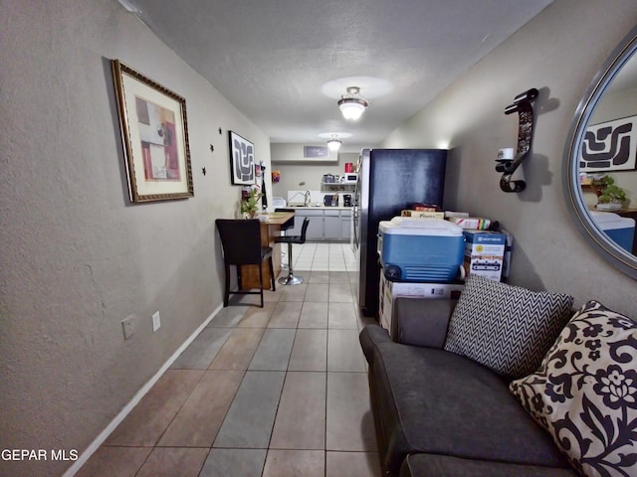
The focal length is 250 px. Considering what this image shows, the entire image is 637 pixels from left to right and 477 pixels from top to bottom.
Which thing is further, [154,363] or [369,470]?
[154,363]

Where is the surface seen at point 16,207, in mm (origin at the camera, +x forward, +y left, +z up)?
(917, 1095, 114)

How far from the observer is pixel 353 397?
155 centimetres

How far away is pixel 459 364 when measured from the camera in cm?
122

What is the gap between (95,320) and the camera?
1241 mm

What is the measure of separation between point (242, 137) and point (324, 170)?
10.8ft

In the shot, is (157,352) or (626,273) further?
(157,352)

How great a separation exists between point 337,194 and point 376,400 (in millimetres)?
5330

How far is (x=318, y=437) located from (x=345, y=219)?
4614 millimetres

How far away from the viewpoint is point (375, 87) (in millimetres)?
2471

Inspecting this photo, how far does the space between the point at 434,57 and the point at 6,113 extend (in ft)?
7.82

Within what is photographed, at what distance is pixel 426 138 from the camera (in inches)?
119

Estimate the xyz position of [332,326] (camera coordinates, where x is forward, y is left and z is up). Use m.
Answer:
(2.37, -0.13, -0.82)

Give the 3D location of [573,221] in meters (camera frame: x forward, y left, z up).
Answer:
(1.15, -1.16, 0.08)

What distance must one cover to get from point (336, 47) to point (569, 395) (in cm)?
217

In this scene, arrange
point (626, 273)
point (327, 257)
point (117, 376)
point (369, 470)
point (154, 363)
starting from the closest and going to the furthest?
point (626, 273), point (369, 470), point (117, 376), point (154, 363), point (327, 257)

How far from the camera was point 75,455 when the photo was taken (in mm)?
1146

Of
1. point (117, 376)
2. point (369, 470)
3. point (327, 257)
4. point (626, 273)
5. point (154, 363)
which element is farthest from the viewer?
point (327, 257)

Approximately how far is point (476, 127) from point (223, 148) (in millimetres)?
2405

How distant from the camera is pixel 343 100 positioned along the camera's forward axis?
245cm

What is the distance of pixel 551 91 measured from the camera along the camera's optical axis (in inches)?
50.6

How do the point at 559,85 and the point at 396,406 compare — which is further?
the point at 559,85

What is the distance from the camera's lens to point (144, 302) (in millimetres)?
1589
